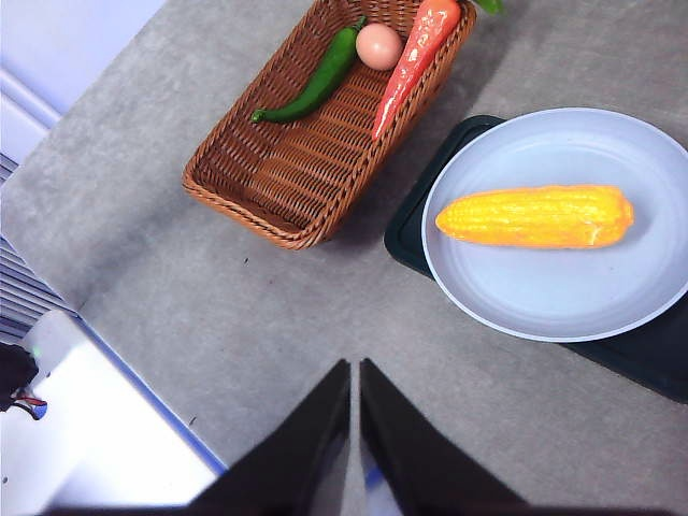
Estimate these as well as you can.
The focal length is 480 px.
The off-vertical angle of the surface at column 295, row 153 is 87°.
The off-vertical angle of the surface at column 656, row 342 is 89°.
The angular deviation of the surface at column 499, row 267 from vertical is 88°.
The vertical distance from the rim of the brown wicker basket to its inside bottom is 0.052 meters.
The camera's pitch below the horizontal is 55°.
